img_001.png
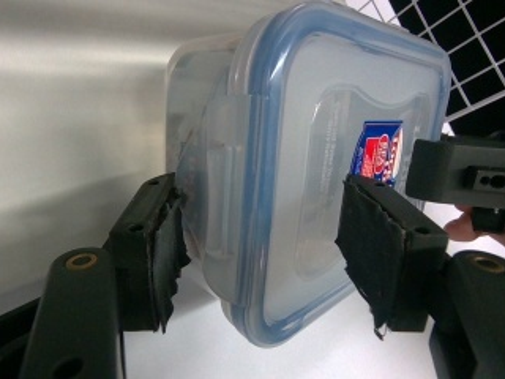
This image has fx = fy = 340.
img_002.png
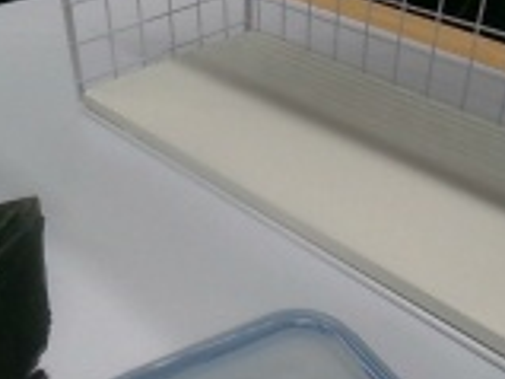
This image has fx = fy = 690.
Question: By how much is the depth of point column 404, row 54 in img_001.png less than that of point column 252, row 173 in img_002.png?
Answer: 9.5 inches

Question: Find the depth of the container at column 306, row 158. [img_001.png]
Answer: 3.8 inches

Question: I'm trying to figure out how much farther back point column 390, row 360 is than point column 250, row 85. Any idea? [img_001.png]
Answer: 5.2 inches

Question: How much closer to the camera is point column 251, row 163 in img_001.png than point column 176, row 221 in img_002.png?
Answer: 10.8 inches

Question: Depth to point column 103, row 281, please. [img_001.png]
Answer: 2.4 inches

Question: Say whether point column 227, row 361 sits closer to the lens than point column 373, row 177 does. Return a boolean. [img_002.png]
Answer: true

